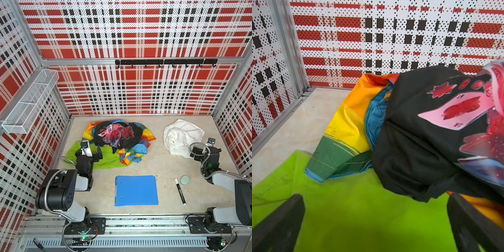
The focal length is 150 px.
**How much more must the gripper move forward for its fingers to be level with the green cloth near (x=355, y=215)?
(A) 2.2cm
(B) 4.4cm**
(B) 4.4cm

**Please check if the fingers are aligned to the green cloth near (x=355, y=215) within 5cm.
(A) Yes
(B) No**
(B) No

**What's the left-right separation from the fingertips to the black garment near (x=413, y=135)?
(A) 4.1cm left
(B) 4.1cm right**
(B) 4.1cm right

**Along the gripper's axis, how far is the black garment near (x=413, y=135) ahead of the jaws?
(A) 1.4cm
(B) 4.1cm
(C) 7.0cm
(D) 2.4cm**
(C) 7.0cm

